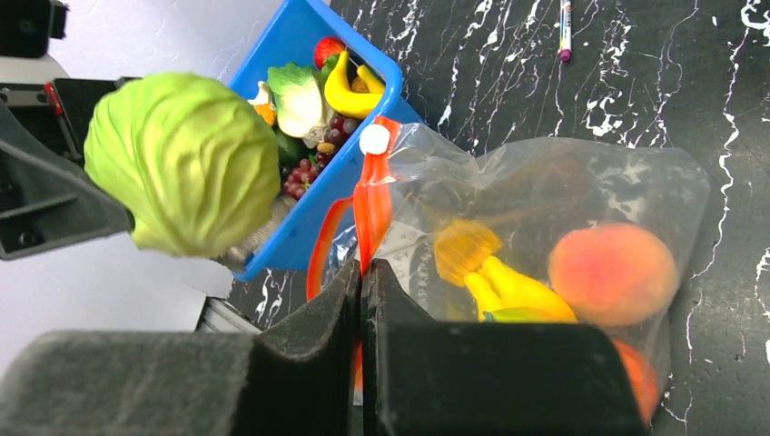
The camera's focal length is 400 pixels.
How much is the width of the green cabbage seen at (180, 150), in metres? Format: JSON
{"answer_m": 0.079}

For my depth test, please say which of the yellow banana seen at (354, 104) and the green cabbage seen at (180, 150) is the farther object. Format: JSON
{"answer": "yellow banana"}

